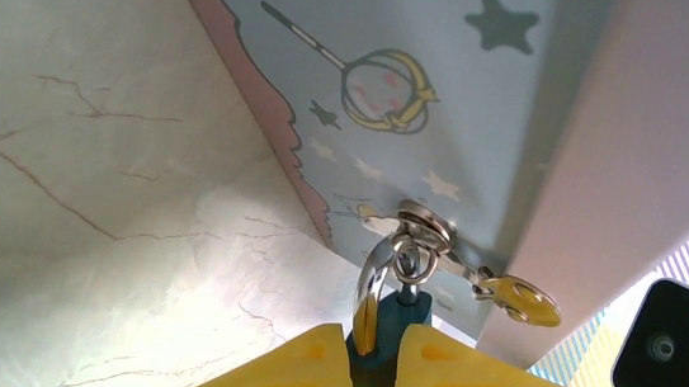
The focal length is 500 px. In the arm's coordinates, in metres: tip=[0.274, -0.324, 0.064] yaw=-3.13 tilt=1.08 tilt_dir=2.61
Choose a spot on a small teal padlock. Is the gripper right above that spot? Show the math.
Small teal padlock: at (372, 343)
Spot straight below the gripper: (192, 241)
Error right in the picture ≈ 0.000 m
Error up in the picture ≈ 0.006 m (measured in the arm's xy plane; from this camera angle, the point appears below the landing spot)
Picture right, in the arm's axes = (cos(yaw), sin(yaw)) = (cos(-3.13), sin(-3.13)) = (-1.000, -0.012)
Picture up, in the arm's axes = (-sin(yaw), cos(yaw)) = (0.012, -1.000)
Move = error right * picture right + error up * picture up = 0.000 * (-1.000, -0.012) + 0.006 * (0.012, -1.000) = (0.000, -0.006) m
Goal = tip + move = (0.274, -0.324) + (0.000, -0.006) = (0.274, -0.330) m
Distance to move = sqrt(0.000^2 + (-0.006)^2) = 0.006 m
Lined up (within 0.02 m)? 0.006 < 0.02, so yes
